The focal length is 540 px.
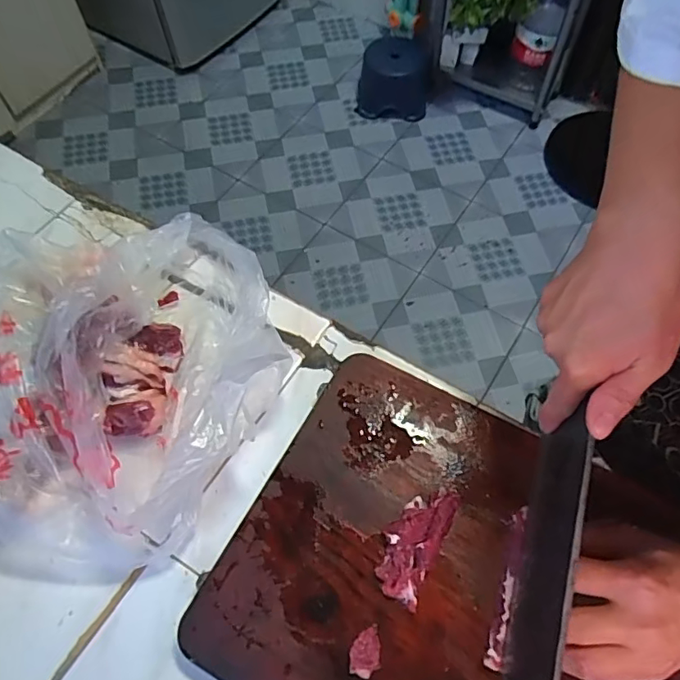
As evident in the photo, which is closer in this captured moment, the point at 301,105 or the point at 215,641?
the point at 215,641

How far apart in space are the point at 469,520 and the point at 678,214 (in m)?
0.242

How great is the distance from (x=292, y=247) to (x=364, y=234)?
0.194 m

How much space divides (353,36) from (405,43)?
261mm

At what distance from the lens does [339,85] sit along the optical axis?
1703 millimetres

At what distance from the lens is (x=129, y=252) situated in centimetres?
48.8

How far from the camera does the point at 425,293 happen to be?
4.422ft

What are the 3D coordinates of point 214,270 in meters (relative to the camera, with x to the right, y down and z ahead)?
(-0.117, -0.065, 0.516)

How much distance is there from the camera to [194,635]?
357mm

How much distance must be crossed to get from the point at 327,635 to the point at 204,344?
0.257 meters

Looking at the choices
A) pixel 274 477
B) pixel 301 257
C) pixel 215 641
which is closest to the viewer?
pixel 215 641

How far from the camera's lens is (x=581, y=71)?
1575 millimetres

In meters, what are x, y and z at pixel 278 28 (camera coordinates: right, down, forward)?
(-0.202, -1.052, 1.866)

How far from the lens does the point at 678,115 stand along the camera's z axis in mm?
307

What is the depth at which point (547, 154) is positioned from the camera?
1.631 metres

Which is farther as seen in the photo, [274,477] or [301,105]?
[301,105]

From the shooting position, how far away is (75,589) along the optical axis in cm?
38.9

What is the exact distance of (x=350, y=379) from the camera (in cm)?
44.2

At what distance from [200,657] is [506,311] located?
112.7cm

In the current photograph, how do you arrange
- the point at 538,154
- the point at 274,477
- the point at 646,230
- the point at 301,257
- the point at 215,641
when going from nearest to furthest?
the point at 646,230 < the point at 215,641 < the point at 274,477 < the point at 301,257 < the point at 538,154

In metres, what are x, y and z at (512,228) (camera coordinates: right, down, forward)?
(0.469, -0.299, 1.447)

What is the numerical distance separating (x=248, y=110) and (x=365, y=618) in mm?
1595

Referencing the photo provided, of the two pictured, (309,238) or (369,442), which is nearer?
(369,442)
